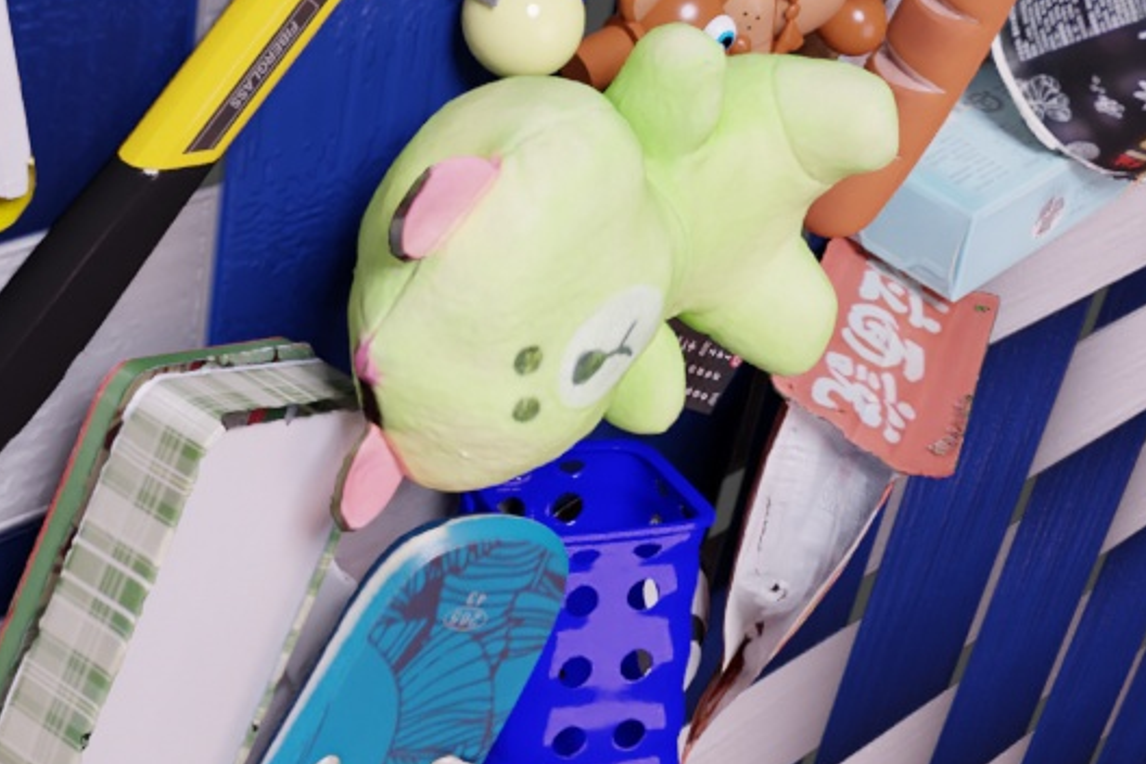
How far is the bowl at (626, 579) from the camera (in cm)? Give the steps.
Edges: (633, 501), (633, 699)
Actual size ≈ 8.8 cm
Size in pixels = 699 - 501 = 198 px
Focal length ≈ 1990 px
Distance from the camera = focal length · actual size / size in pixels = 1990 · 8.8 / 198 = 88.4 cm
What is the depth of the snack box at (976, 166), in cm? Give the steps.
Edges: (1010, 93), (870, 255)
Actual size ≈ 9.8 cm
Size in pixels = √((1010 - 870)² + (255 - 93)²) = 214 px
Distance from the camera = focal length · actual size / size in pixels = 1990 · 9.8 / 214 = 91.1 cm
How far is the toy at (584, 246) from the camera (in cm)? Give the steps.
Edges: (348, 332), (899, 153)
Actual size ≈ 18.8 cm
Size in pixels = √((899 - 348)² + (332 - 153)²) = 579 px
Distance from the camera = focal length · actual size / size in pixels = 1990 · 18.8 / 579 = 64.6 cm
